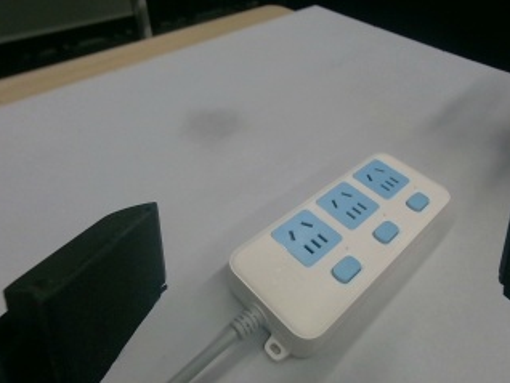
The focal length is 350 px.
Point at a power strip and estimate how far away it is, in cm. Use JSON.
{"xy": [308, 268], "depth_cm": 20.6}
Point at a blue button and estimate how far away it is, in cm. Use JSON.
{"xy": [385, 233], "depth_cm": 22.8}
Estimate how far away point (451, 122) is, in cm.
39.1
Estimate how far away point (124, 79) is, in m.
0.388
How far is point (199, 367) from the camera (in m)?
0.176
